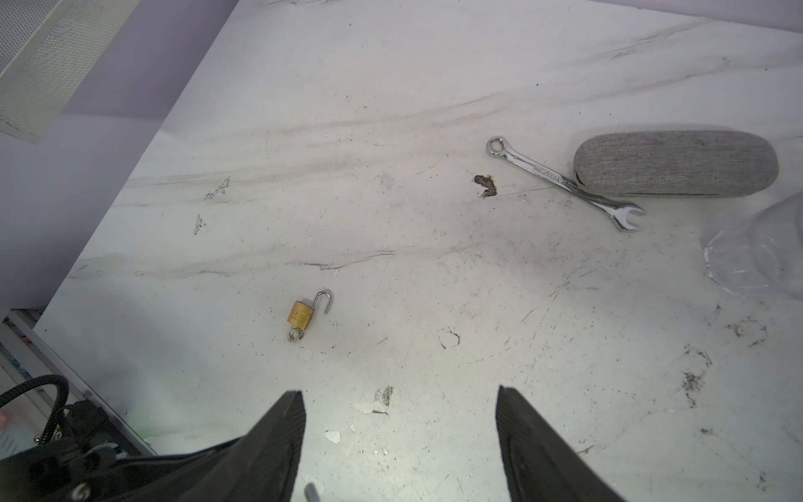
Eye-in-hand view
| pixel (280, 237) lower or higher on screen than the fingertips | higher |
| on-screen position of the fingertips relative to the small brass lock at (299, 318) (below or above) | below |
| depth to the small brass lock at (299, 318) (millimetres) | 325 |
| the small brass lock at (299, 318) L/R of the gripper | left |
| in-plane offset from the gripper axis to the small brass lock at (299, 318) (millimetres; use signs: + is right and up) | (-109, -131) |
